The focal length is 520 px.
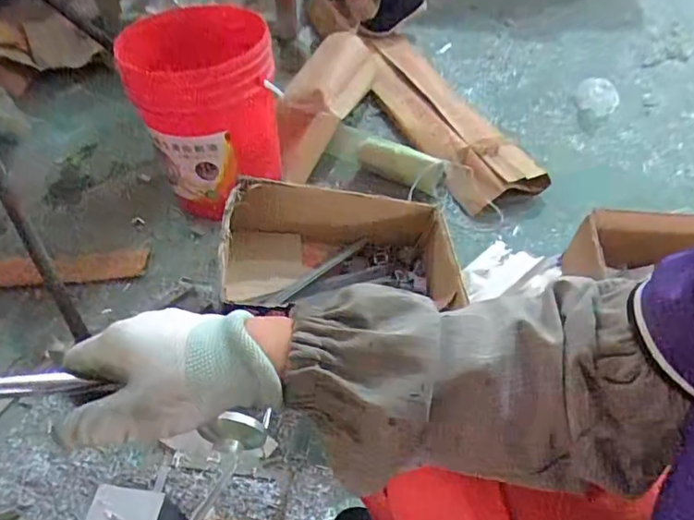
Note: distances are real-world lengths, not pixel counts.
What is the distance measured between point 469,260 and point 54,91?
1.440 meters

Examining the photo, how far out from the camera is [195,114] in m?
1.001

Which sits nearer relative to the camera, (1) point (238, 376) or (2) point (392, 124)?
(1) point (238, 376)

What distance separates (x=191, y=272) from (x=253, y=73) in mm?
414

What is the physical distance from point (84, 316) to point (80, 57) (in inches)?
43.20

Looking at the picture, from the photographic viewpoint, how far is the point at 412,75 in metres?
1.493

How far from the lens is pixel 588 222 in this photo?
890mm

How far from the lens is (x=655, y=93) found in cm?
136.8

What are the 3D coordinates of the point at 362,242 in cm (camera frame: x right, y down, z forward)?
(2.9, -3.3, 97.4)

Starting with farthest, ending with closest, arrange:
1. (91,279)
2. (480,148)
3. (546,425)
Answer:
(480,148) > (91,279) > (546,425)

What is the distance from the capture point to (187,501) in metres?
0.609

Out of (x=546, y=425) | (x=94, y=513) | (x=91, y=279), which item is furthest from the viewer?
(x=91, y=279)

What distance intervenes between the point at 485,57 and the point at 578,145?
482 millimetres

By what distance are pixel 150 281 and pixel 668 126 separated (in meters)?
1.268

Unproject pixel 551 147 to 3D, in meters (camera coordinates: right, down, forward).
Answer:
(0.498, -0.274, 1.284)

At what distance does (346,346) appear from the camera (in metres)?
0.273

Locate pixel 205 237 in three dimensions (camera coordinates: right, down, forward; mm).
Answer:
(-307, -48, 1115)

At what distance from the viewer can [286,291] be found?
2.903 feet

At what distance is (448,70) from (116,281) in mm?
1120

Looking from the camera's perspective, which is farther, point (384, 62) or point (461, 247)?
point (384, 62)

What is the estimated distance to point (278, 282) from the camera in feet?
3.035

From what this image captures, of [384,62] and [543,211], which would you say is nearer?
[543,211]

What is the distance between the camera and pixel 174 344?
10.59 inches
